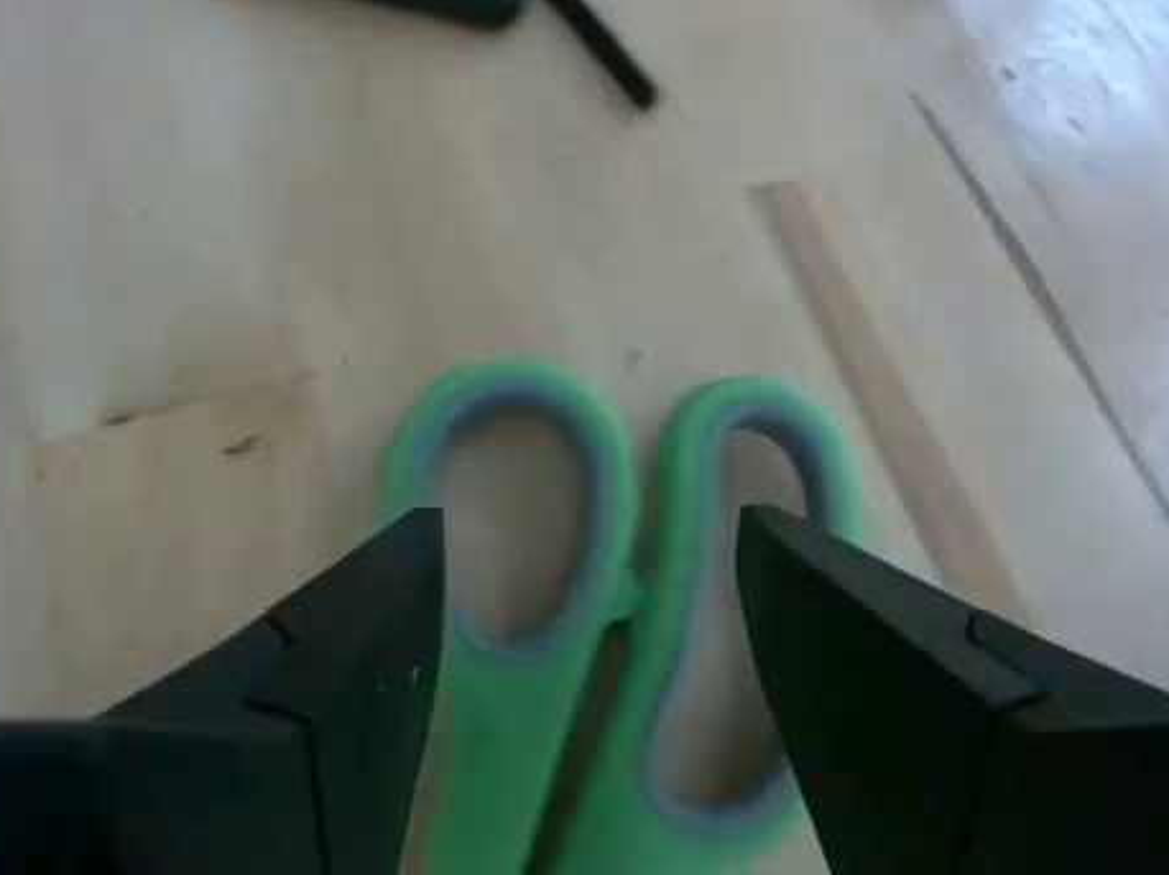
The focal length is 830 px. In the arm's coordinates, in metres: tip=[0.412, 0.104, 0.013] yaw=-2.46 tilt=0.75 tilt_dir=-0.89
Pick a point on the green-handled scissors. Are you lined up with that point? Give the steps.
Green-handled scissors: pixel (588, 570)
Going straight down, the gripper lands at: (602, 577)
Gap right in the image: about -0.003 m
Gap up in the image: about 0.001 m
Image right, in the arm's axes = (cos(yaw), sin(yaw)) = (cos(-2.46), sin(-2.46)) = (-0.777, -0.630)
Image up, in the arm's axes = (-sin(yaw), cos(yaw)) = (0.630, -0.777)
Move = gap right * image right + gap up * image up = -0.003 * (-0.777, -0.630) + 0.001 * (0.630, -0.777) = (0.003, 0.001) m
New position = tip + move = (0.412, 0.104) + (0.003, 0.001) = (0.415, 0.105) m
Distance to move = sqrt(0.003^2 + 0.001^2) = 0.003 m
Lined up (within 0.02 m)? 0.003 < 0.02, so yes
